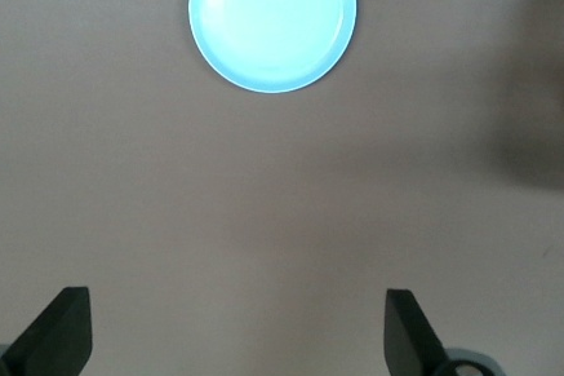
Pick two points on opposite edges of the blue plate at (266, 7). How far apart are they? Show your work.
Physical size ~ 18.5 cm
Edges: (190, 7), (355, 7)
Size in pixels = 355 - 190 = 165 px
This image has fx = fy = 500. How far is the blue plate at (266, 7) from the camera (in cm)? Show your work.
Depth = focal length * physical size / size in pixels = 500 * 18.5 / 165 = 56.1 cm
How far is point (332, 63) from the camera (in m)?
0.571
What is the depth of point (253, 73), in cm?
58.0
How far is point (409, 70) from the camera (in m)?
0.583
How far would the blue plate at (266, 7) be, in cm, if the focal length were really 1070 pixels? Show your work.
Depth = focal length * physical size / size in pixels = 1070 * 18.5 / 165 = 120.0 cm
